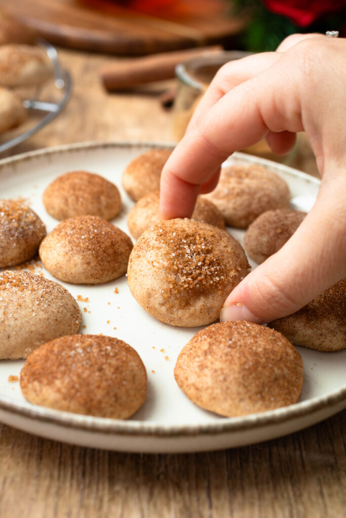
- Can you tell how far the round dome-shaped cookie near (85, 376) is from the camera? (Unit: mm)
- The round dome-shaped cookie near (85, 376) sits about 235 mm away.
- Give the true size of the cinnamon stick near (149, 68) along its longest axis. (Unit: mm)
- Approximately 86 mm.
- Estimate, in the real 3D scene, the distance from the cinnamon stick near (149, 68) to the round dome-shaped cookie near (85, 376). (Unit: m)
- About 0.33 m.
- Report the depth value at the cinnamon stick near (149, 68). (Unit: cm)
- The cinnamon stick near (149, 68) sits about 52 cm away.
